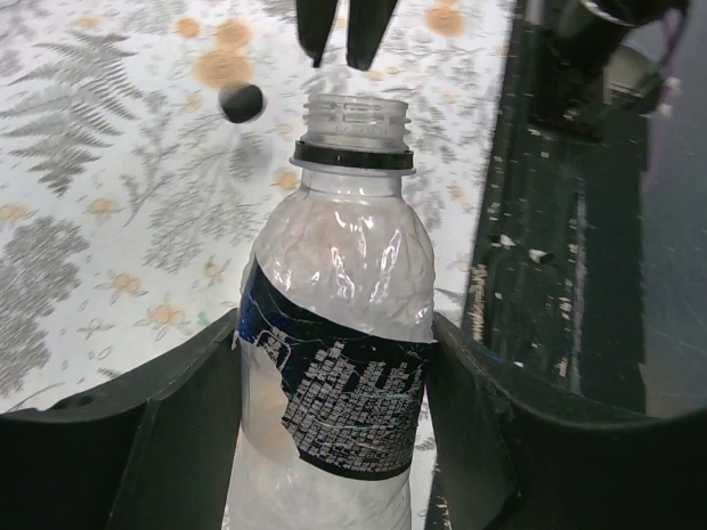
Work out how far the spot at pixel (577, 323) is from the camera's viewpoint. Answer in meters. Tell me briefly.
Looks like 0.337 meters.
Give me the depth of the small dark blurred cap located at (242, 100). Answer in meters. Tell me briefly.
It's 0.348 meters away.
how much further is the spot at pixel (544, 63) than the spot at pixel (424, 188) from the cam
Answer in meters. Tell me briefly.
My estimate is 0.071 meters.
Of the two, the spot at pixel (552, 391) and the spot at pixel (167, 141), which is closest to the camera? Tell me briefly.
The closer one is the spot at pixel (552, 391).
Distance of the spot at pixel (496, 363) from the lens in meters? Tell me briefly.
I'd estimate 0.099 meters.
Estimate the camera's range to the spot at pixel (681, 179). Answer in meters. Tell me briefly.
Looks like 0.410 meters.
